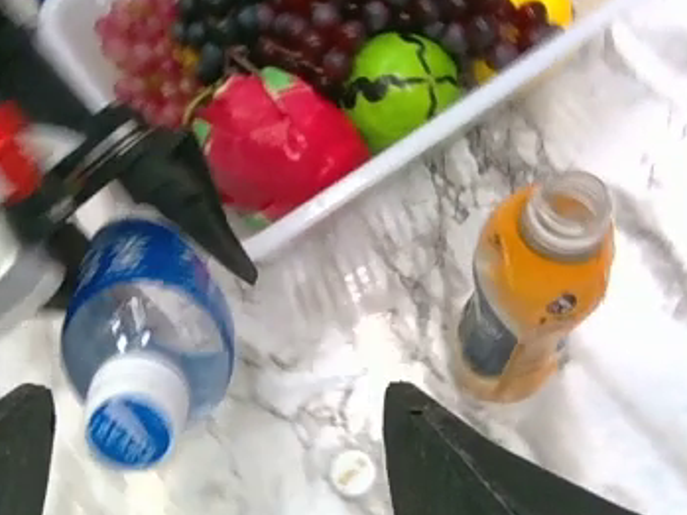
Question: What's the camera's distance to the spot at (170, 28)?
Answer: Roughly 541 millimetres.

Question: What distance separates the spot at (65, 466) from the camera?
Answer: Roughly 498 millimetres.

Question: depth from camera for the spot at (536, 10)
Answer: Roughly 511 millimetres.

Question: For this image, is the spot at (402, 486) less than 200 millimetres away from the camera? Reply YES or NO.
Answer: YES.

